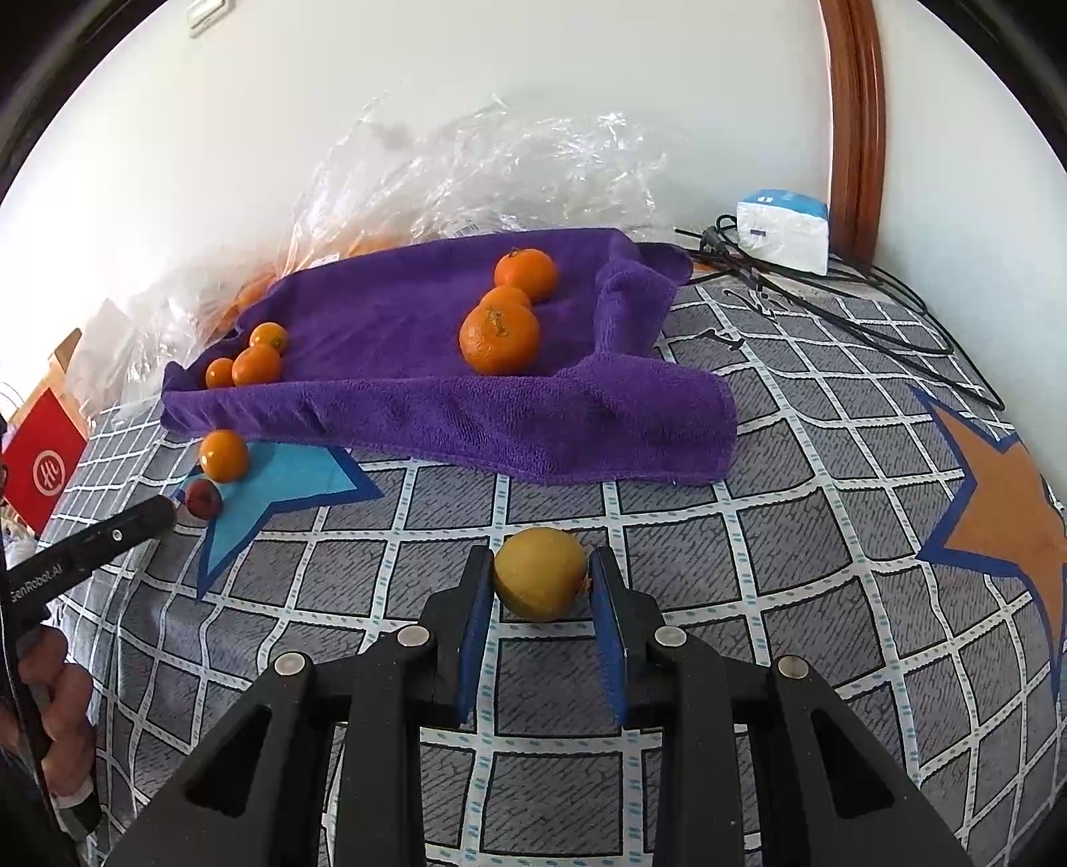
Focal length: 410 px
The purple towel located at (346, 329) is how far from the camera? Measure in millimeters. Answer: 286 millimeters
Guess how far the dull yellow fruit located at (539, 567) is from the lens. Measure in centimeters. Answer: 11 centimeters
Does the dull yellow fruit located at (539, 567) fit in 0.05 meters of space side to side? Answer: yes
